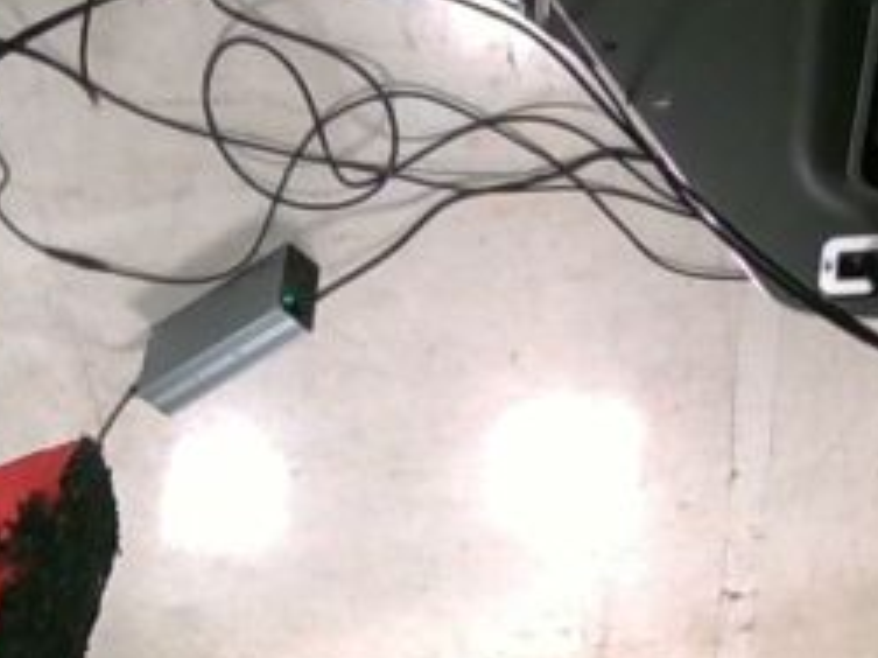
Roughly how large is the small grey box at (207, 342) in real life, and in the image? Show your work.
True span: about 22.5 cm
Edges: (135, 388), (315, 274)
Span in the image = sqrt((315 - 135)^2 + (388 - 274)^2) = 213 px
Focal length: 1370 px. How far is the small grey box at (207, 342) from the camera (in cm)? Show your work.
Distance from the camera = focal length * true span / span in the image = 1370 * 22.5 / 213 = 144.7 cm
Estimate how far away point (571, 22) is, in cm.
93.3
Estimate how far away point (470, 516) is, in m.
1.77
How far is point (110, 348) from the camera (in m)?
1.55
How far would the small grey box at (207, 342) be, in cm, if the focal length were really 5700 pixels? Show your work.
Distance from the camera = focal length * true span / span in the image = 5700 * 22.5 / 213 = 602.1 cm
